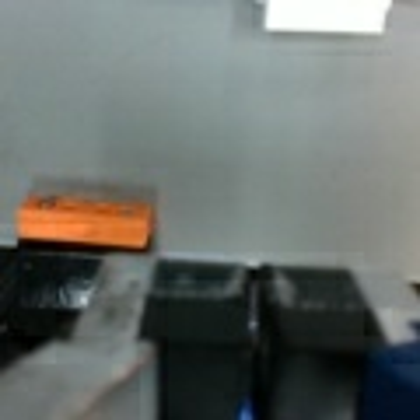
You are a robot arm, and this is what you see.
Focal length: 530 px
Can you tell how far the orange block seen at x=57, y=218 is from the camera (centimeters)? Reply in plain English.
Measured from the camera, the orange block seen at x=57, y=218 is 23.7 centimeters away.
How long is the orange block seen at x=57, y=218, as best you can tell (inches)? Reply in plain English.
Based on the photo, the length of the orange block seen at x=57, y=218 is estimated at 2.3 inches.
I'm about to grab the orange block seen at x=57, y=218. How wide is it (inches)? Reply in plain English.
The width across the orange block seen at x=57, y=218 works out to 0.7 inches.
